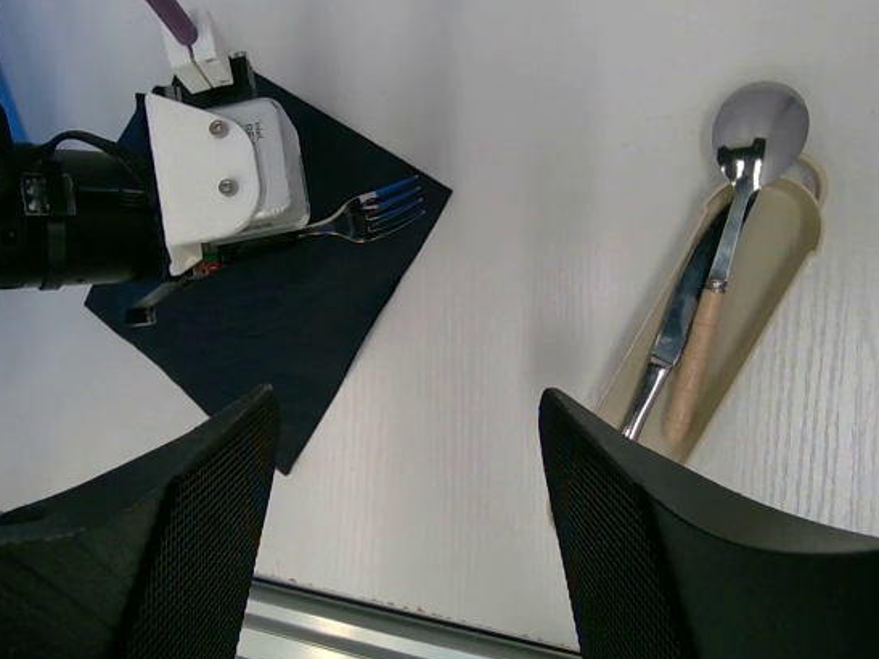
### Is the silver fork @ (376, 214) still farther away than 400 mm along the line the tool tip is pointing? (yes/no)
no

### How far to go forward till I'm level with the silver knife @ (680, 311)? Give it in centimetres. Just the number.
10.8

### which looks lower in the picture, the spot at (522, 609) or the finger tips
the spot at (522, 609)

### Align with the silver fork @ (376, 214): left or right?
left

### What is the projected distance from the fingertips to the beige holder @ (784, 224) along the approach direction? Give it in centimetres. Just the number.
13.1

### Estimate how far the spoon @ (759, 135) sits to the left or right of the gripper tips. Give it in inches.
right: 6.1

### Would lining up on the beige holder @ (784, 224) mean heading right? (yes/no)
yes

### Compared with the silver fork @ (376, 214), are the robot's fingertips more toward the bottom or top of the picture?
bottom

